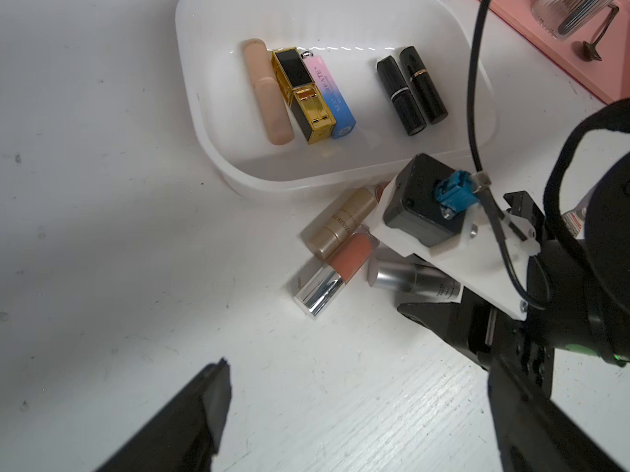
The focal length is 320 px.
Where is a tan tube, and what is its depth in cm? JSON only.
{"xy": [258, 57], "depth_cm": 26.7}
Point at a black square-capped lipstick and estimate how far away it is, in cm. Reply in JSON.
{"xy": [413, 67], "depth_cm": 32.6}
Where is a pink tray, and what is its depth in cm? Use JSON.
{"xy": [607, 76], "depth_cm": 48.1}
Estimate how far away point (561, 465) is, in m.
0.06
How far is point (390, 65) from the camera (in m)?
0.32
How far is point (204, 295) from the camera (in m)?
0.22
